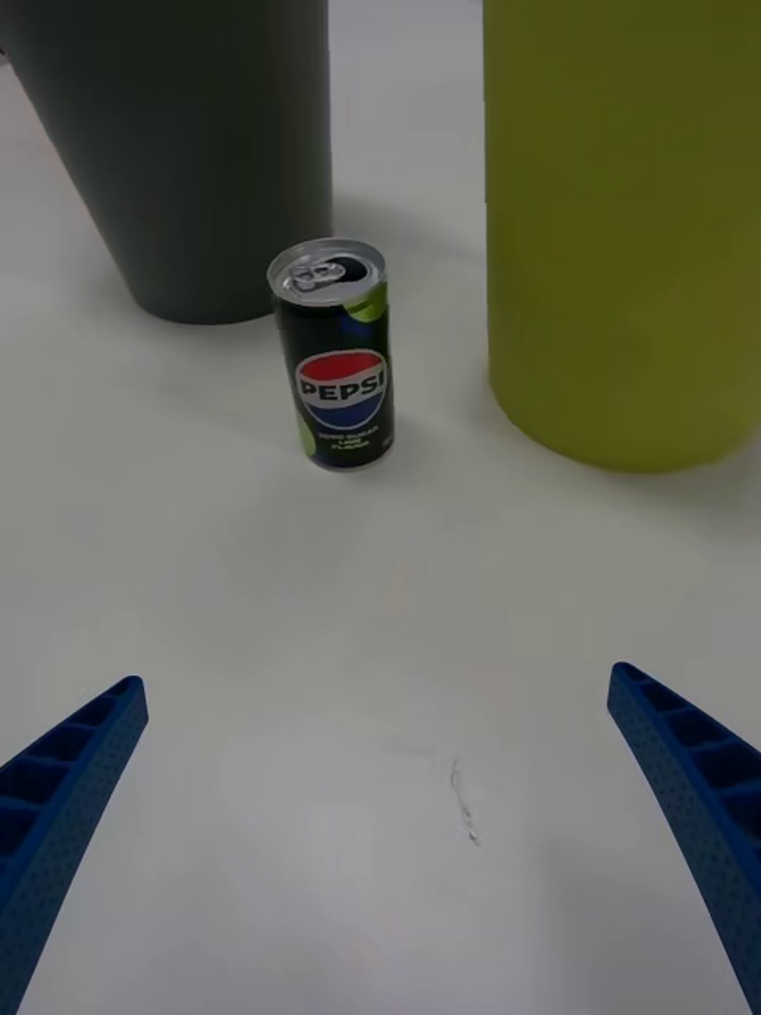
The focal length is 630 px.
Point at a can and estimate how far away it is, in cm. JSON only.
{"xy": [332, 314], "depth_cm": 26.0}
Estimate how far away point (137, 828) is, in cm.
21.8
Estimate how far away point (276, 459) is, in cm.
34.1
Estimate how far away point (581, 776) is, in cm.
22.7
